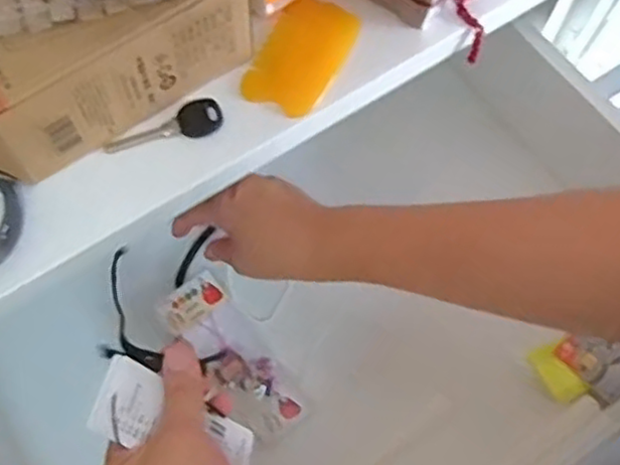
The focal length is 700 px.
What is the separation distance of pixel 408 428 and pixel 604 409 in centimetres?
14.3

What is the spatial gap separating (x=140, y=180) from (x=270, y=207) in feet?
0.294

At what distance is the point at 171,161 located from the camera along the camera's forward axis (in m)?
0.435

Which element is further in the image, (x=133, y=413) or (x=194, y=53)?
(x=194, y=53)

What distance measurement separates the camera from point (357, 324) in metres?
0.560

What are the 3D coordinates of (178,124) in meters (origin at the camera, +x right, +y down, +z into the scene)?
(-0.083, -0.068, 0.435)

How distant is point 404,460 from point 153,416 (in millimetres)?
224

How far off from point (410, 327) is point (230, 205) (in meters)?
0.183

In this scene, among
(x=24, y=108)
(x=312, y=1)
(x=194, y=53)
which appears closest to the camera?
(x=24, y=108)

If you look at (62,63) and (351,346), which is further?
(351,346)

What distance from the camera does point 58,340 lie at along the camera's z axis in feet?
1.760

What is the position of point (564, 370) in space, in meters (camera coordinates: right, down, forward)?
(0.191, 0.104, 0.545)

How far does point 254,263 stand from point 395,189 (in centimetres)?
16.4

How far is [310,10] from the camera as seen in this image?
48.2cm

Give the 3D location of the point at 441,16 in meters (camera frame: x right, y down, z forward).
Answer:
(0.089, -0.148, 0.477)

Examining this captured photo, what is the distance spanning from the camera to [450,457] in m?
0.531

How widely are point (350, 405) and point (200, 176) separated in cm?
21.9

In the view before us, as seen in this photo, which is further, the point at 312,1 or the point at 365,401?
the point at 365,401

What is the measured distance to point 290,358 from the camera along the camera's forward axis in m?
0.546

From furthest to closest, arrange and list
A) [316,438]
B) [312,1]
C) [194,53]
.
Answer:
1. [316,438]
2. [312,1]
3. [194,53]

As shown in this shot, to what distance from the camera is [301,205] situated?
0.477m

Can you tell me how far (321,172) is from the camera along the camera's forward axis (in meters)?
0.589

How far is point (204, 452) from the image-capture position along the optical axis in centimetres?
36.2
